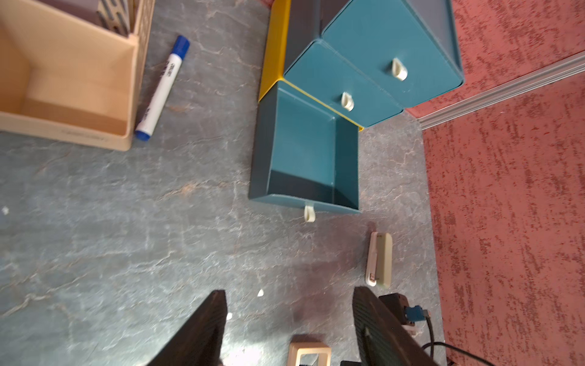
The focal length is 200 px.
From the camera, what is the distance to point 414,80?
0.884 feet

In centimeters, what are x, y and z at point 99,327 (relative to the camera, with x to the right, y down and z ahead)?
(-18.3, 13.2, 19.7)

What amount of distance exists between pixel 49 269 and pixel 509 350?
917 millimetres

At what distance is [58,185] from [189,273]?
0.497ft

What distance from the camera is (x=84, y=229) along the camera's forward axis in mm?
202

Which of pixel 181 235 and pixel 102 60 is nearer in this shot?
pixel 102 60

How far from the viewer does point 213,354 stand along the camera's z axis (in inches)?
3.21

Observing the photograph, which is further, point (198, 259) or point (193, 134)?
point (193, 134)

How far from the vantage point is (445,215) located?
68.6 cm

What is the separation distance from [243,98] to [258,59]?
0.277 feet

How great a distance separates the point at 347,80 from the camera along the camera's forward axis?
0.923ft

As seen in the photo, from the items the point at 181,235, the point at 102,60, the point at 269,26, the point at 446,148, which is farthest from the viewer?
the point at 446,148

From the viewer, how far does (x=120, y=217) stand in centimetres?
21.9

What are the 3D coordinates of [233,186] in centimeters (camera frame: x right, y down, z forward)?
(-8.2, 0.7, 29.8)

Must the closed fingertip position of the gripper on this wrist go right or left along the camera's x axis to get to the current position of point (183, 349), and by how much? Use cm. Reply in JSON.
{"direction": "left", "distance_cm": 3.2}

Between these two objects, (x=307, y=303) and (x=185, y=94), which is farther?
(x=307, y=303)

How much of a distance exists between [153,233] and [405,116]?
2.432 feet

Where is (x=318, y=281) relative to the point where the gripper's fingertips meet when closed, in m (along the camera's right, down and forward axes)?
(0.049, 0.112, 0.264)

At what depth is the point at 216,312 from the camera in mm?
84

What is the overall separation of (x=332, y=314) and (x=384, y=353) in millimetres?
343

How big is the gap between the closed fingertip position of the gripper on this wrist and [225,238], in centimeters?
20.5

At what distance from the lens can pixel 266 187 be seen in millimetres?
265

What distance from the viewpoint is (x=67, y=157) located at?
20.3cm

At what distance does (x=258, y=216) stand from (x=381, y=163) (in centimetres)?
38.2

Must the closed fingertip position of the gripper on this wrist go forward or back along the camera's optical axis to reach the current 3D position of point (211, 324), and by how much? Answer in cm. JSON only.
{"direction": "back", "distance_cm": 1.7}

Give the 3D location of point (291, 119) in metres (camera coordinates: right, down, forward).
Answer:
(0.002, -0.107, 0.378)

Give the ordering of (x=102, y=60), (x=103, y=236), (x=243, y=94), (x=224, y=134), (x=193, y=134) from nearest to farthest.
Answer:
(x=102, y=60) → (x=103, y=236) → (x=193, y=134) → (x=224, y=134) → (x=243, y=94)
